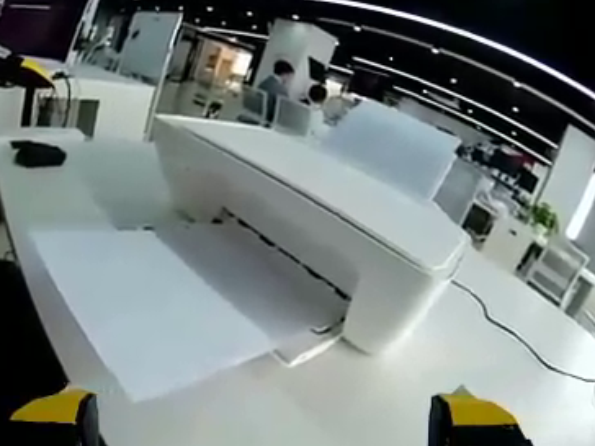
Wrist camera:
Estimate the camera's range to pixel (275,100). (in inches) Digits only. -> 129.3
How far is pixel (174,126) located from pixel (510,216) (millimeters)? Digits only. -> 3279
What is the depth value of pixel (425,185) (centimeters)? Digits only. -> 55.0
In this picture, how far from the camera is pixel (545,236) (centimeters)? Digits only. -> 285.5
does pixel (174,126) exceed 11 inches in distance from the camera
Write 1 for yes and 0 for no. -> 1
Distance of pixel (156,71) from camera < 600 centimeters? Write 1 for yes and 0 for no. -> 1
